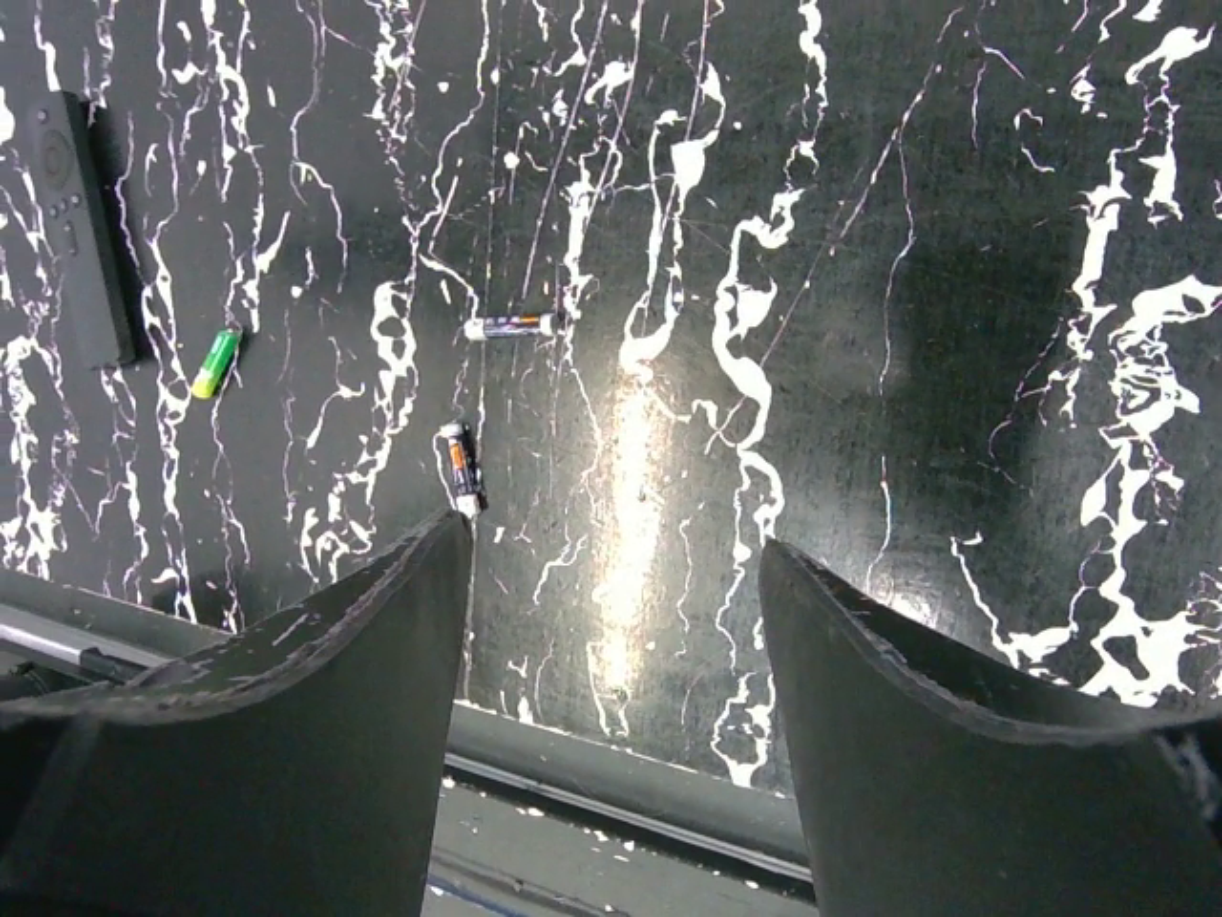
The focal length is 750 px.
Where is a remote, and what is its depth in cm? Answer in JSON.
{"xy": [62, 167], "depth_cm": 41.5}
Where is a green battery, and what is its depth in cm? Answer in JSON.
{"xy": [226, 339], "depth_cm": 39.0}
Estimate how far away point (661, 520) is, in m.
0.317
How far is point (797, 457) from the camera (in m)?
0.291
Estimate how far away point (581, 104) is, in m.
0.306
